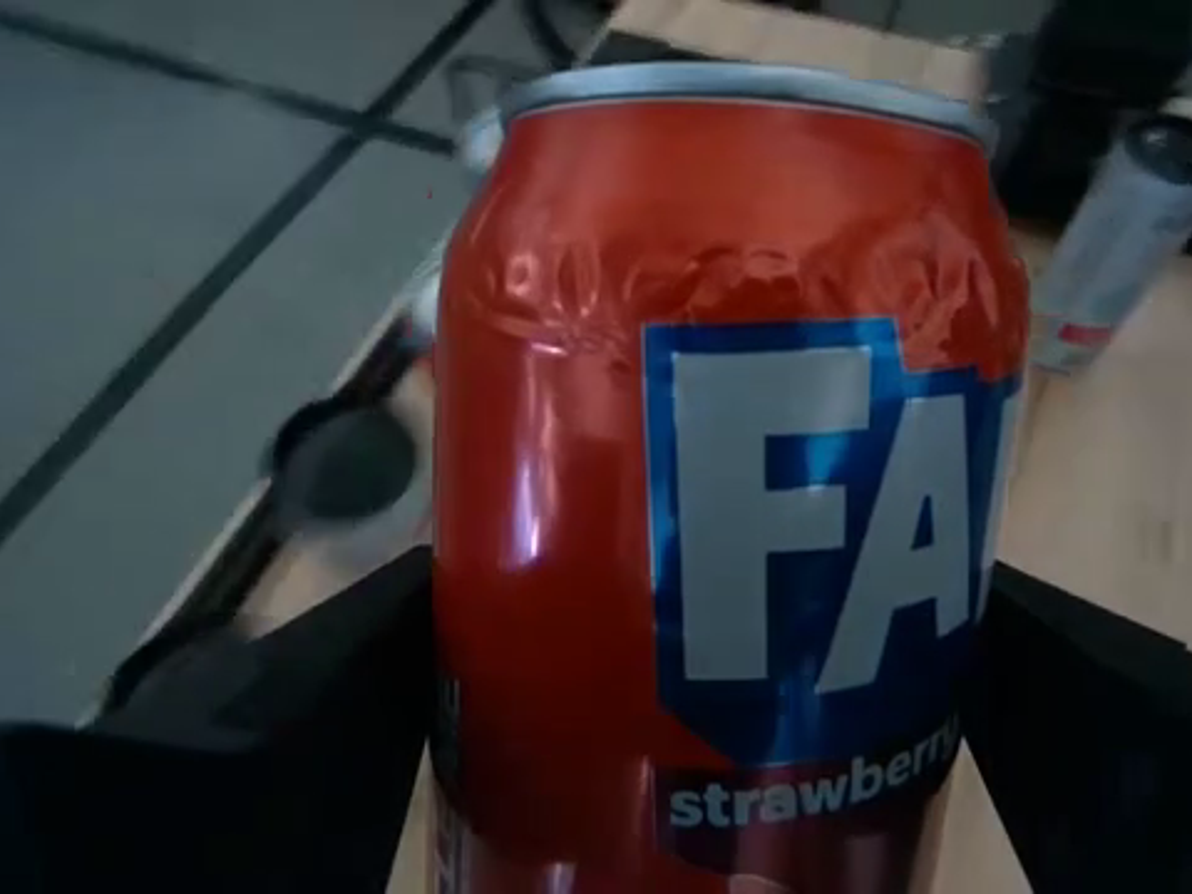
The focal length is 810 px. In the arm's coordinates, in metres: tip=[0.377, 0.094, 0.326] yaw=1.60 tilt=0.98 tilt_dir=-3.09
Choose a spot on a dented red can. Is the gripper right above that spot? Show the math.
Dented red can: at (721, 473)
Spot straight below the gripper: (710, 595)
Gap right in the image ≈ -0.001 m
Gap up in the image ≈ -0.011 m (measured in the arm's xy plane; from this camera angle, the point appears above the landing spot)
Image right, in the arm's axes = (cos(yaw), sin(yaw)) = (cos(1.60), sin(1.60)) = (-0.029, 1.000)
Image up, in the arm's axes = (-sin(yaw), cos(yaw)) = (-1.000, -0.029)
Move = gap right * image right + gap up * image up = -0.001 * (-0.029, 1.000) + (-0.011) * (-1.000, -0.029) = (0.011, -0.001) m
Target = tip + move = (0.377, 0.094) + (0.011, -0.001) = (0.388, 0.093) m
Distance to move = sqrt(0.011^2 + (-0.001)^2) = 0.011 m
Lined up (within 0.02 m)? 0.011 < 0.02, so yes
